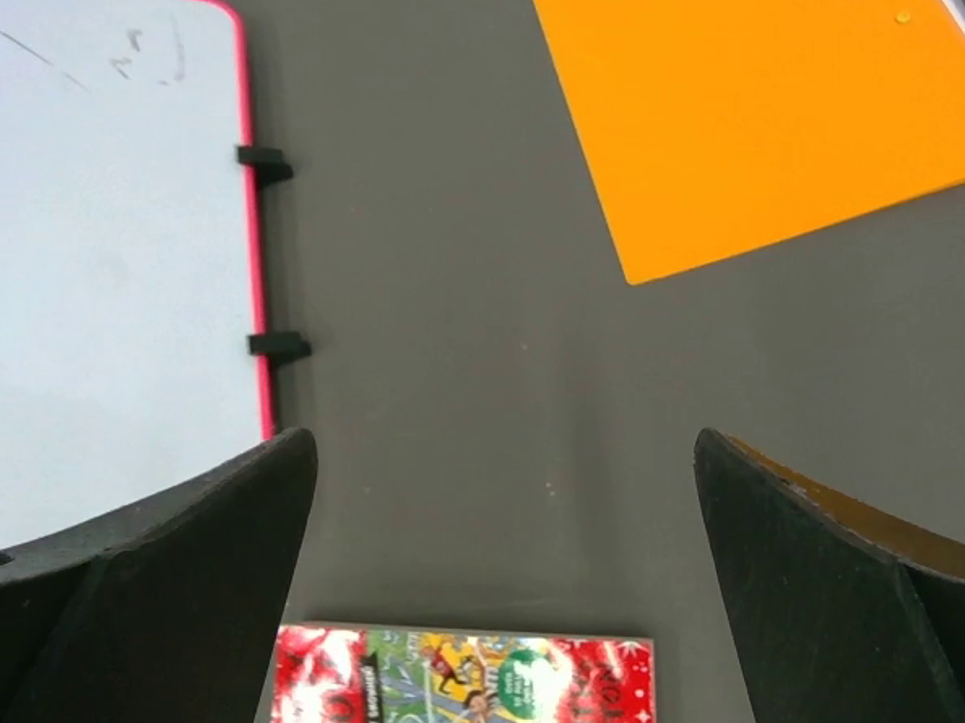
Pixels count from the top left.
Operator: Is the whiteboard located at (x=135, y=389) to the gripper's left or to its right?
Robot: Easy: left.
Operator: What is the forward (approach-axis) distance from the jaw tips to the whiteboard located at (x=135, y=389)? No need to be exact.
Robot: Estimated 13 cm.
